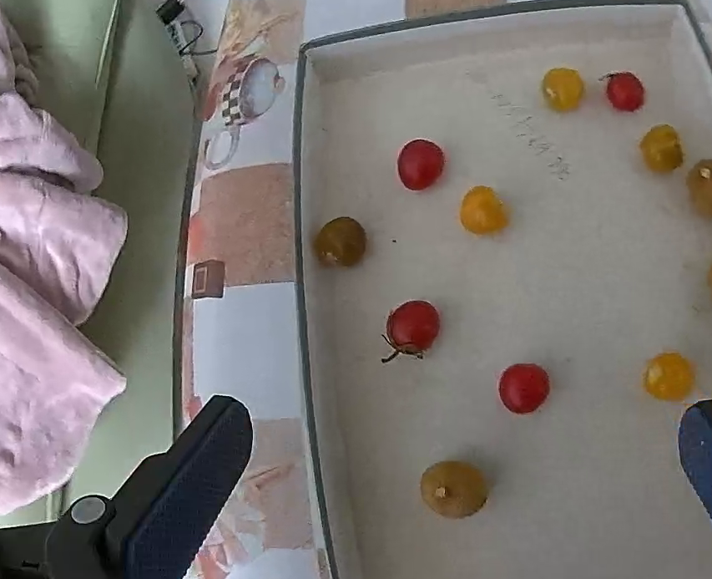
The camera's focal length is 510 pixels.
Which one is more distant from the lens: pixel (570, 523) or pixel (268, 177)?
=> pixel (268, 177)
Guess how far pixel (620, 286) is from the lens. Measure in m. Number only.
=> 0.211
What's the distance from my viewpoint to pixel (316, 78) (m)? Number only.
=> 0.267
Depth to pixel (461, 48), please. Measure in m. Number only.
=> 0.252
